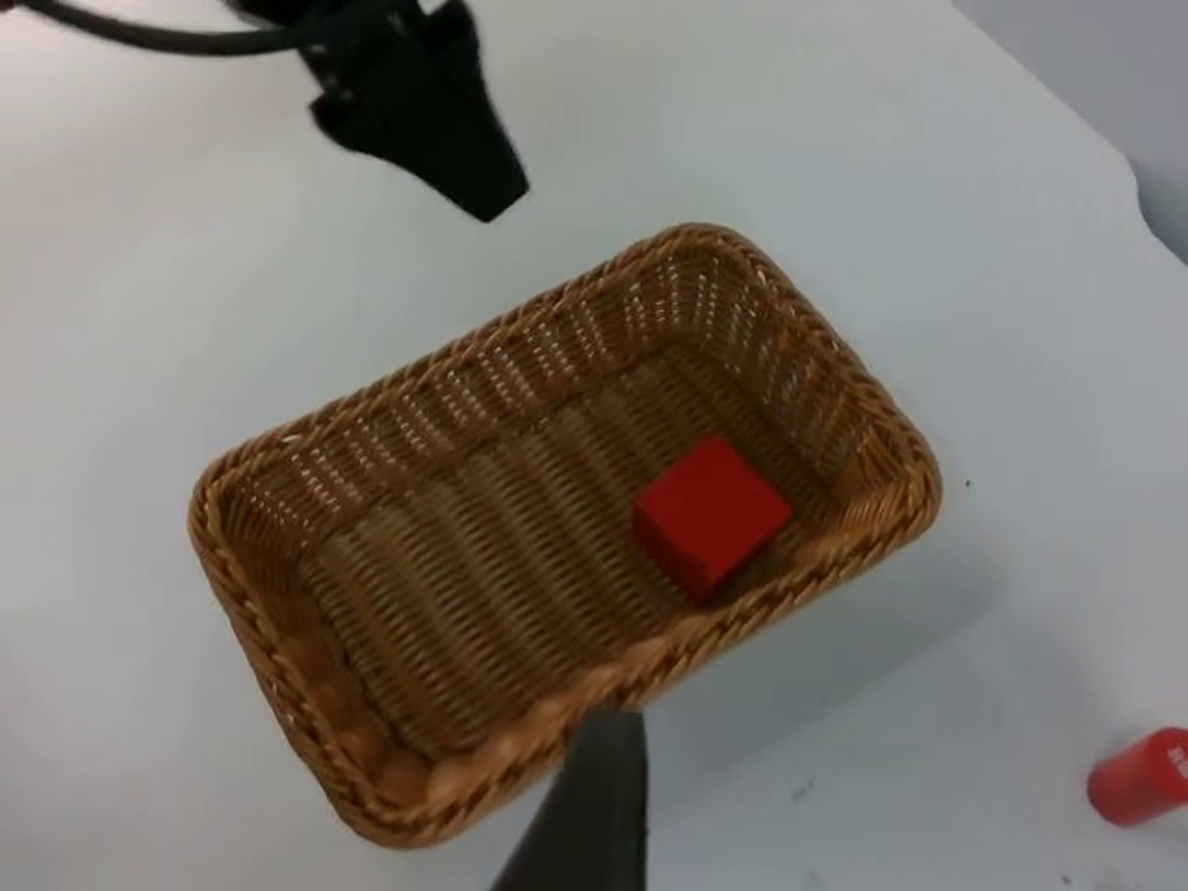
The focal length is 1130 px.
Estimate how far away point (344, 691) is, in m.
0.49
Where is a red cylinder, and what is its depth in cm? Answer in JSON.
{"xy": [1142, 776], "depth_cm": 45.0}
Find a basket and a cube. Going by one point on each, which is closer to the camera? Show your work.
Basket: at (559, 309), depth ≈ 53.8 cm
Cube: at (710, 515), depth ≈ 48.8 cm
Depths: 48.8 < 53.8
Answer: cube
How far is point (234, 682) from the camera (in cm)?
52.0
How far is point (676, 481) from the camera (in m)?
0.49
